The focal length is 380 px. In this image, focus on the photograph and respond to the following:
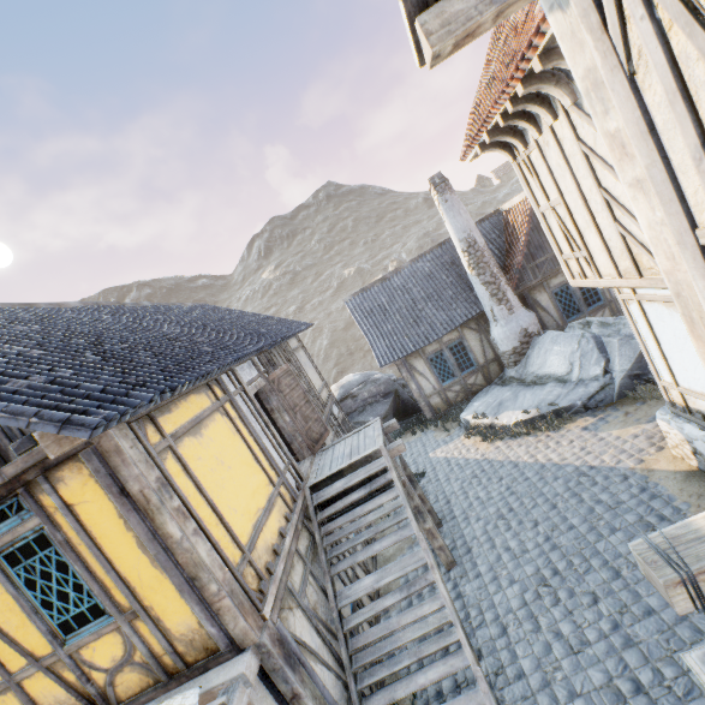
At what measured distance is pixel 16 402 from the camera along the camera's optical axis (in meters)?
3.23

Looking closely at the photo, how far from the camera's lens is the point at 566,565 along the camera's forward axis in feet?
21.2

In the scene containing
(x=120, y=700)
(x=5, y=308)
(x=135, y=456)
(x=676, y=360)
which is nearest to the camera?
(x=135, y=456)

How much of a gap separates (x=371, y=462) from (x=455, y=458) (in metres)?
5.45

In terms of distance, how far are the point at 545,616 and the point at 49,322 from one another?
933 centimetres

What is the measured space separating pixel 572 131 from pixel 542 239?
10.0 meters

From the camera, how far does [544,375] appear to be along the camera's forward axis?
12196mm

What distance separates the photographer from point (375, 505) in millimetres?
6769

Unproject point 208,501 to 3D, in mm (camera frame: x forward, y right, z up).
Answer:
(4822, -1789, -1866)

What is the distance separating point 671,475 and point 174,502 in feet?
27.6

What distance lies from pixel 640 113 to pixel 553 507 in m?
7.78

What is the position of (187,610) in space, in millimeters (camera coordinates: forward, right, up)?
(4257, -1811, -2861)

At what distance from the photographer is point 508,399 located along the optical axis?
1264 centimetres

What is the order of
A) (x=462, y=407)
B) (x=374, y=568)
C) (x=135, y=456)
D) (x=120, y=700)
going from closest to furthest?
(x=135, y=456), (x=120, y=700), (x=374, y=568), (x=462, y=407)

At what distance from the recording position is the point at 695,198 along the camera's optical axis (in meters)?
2.06

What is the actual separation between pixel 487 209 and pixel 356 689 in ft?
263

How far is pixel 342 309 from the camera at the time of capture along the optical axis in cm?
6306

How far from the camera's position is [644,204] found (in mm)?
2450

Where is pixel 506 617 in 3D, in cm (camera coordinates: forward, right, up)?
(620, 255, -440)

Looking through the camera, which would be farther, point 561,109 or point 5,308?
point 5,308

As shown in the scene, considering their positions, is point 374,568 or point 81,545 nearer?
point 81,545

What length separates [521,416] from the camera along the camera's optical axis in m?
11.4

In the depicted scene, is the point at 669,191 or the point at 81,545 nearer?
the point at 669,191
